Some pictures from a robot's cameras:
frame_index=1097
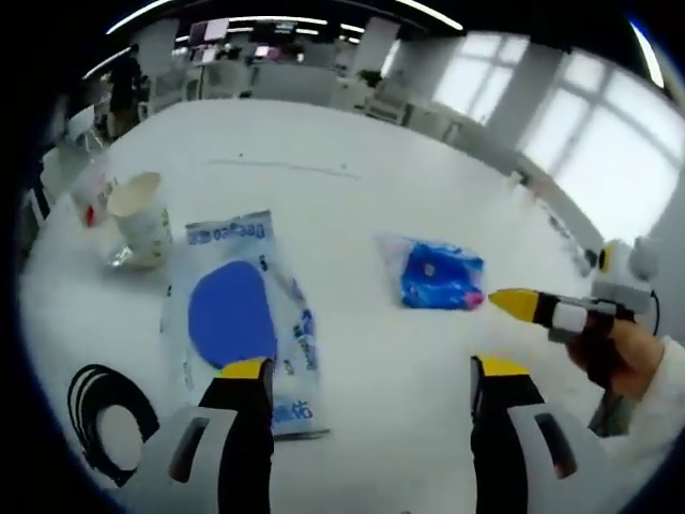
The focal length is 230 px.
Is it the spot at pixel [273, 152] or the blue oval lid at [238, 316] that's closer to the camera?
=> the blue oval lid at [238, 316]
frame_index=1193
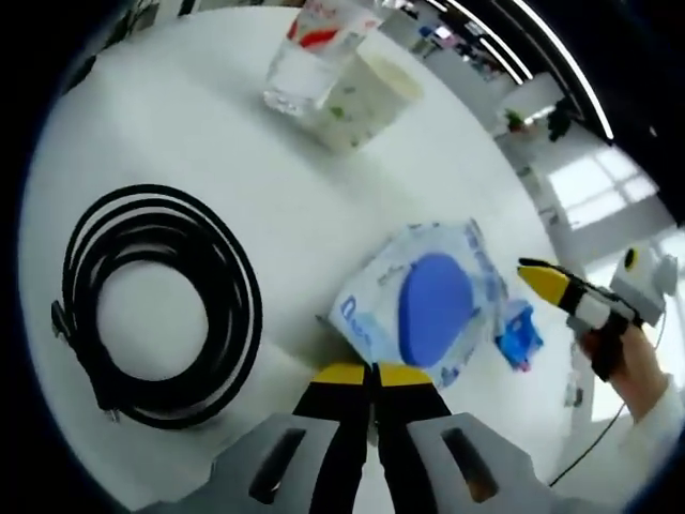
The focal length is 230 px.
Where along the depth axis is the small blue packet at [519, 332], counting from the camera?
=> 26.9 centimeters
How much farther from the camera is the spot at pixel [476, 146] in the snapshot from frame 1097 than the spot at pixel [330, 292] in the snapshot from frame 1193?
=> 226.1 centimeters
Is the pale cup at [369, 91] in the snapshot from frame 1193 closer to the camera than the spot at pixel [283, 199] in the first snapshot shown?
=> yes
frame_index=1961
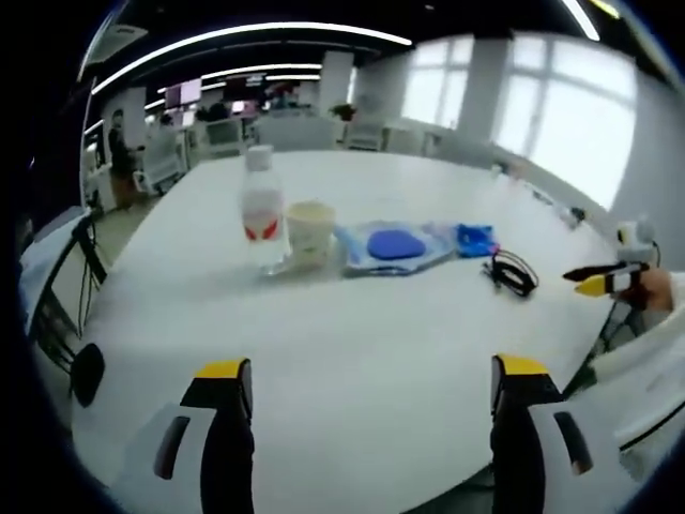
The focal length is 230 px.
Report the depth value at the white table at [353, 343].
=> 24.9 centimeters
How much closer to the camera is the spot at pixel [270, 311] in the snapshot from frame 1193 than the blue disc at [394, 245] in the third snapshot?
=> 27.7 centimeters
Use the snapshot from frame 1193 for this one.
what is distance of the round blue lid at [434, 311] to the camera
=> 16.2 centimeters
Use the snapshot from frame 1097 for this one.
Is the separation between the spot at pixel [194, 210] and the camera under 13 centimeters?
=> no
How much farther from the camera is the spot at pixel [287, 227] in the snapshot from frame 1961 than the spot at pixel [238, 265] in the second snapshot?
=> 18.6 centimeters
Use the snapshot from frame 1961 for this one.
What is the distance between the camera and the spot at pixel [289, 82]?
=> 379.7 centimeters
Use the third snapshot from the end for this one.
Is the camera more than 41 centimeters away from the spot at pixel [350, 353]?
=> no
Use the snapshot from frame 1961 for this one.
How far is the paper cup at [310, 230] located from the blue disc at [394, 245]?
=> 16.0 centimeters
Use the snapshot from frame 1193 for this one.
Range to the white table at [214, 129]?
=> 11.8 centimeters
